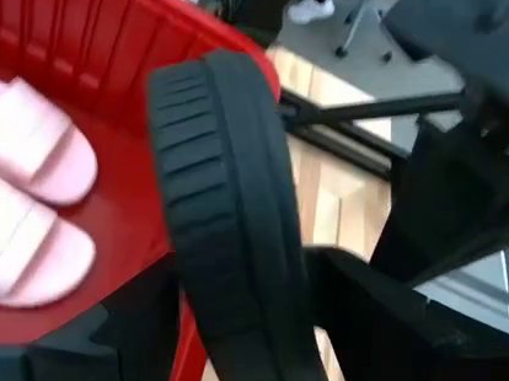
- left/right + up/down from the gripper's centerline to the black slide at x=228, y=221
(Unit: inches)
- left 0.3 in, up 1.0 in
